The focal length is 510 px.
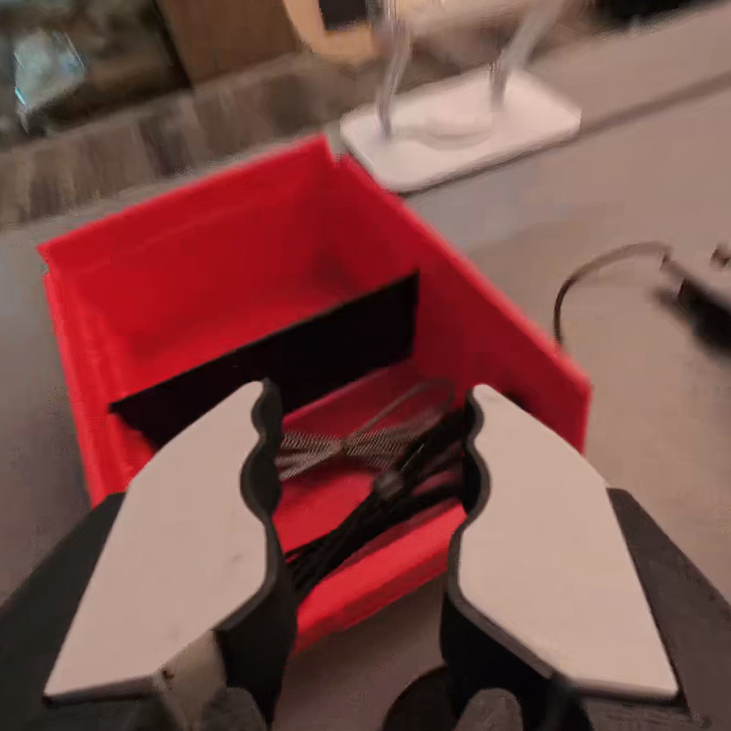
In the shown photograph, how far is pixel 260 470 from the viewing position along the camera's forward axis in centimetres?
9.7

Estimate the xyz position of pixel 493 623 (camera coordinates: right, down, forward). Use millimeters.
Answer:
(17, 35, 65)

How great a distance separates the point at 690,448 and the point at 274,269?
0.33 metres

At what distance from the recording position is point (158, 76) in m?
2.58

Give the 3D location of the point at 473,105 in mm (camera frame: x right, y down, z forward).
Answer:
(120, -280, 603)

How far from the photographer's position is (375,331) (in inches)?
13.37

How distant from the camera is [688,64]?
61.2 centimetres

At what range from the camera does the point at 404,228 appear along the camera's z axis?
32.7cm

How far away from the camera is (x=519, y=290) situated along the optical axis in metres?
0.41

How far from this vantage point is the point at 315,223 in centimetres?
43.2

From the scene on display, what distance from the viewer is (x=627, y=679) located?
57 mm

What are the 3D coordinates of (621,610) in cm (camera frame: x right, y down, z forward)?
(3.5, 3.4, 6.6)

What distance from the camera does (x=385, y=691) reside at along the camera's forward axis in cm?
24.0
